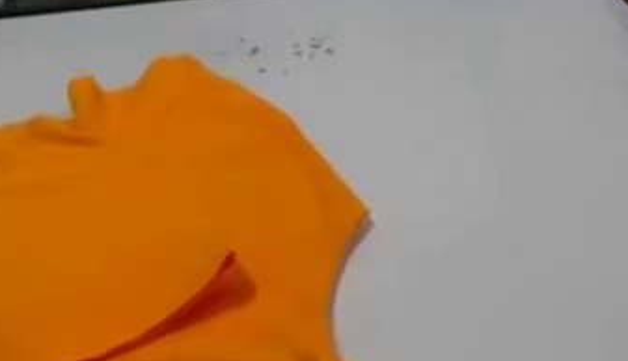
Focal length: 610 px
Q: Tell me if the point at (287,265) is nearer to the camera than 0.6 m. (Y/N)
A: Y
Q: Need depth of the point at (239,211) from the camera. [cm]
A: 37.2 cm
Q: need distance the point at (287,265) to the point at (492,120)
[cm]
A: 19.8 cm
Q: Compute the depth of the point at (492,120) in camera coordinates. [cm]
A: 44.1 cm
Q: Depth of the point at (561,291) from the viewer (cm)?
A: 30.9 cm
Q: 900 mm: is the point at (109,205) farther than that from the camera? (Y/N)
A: N
